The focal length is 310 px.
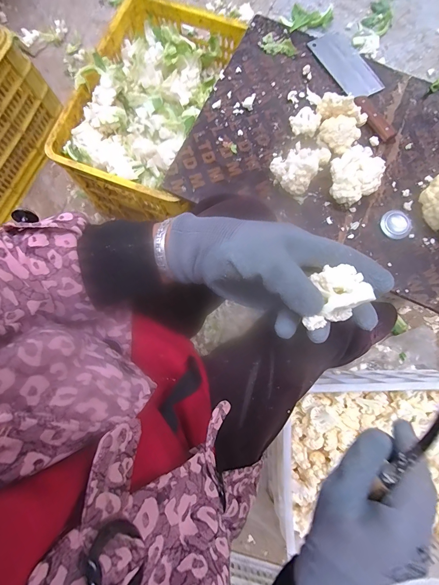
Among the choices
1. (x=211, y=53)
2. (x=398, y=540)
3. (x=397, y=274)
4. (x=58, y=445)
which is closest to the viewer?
(x=58, y=445)

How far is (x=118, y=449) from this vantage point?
0.208m

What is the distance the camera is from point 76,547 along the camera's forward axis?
16.9 centimetres

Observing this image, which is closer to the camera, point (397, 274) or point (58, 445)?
point (58, 445)

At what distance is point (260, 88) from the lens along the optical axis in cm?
73.7

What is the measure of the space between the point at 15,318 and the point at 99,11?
57.41 inches

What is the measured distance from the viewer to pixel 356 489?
25.4 cm

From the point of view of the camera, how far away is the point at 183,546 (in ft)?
0.758

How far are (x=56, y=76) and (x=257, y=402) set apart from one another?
1308mm

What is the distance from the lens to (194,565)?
220 mm

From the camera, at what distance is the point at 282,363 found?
0.418 metres

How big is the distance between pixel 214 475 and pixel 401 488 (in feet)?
0.523

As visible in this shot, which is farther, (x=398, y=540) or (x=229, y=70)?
(x=229, y=70)

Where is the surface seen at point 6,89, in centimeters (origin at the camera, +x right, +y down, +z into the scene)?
(-58.0, -55.2, 84.4)

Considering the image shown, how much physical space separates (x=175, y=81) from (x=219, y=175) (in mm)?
317

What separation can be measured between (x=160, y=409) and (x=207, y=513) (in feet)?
0.364

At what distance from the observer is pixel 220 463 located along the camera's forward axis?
0.388 metres

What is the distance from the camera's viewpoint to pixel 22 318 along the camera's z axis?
27.7 centimetres

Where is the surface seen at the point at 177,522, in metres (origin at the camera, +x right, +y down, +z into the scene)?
(-0.032, 0.175, 0.236)

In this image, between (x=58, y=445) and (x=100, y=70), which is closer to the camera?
(x=58, y=445)

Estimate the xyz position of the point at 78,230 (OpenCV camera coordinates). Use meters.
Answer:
(-0.142, -0.062, 0.313)

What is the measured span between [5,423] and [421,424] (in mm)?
801

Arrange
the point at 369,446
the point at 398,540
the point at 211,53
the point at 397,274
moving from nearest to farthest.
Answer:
the point at 398,540
the point at 369,446
the point at 397,274
the point at 211,53
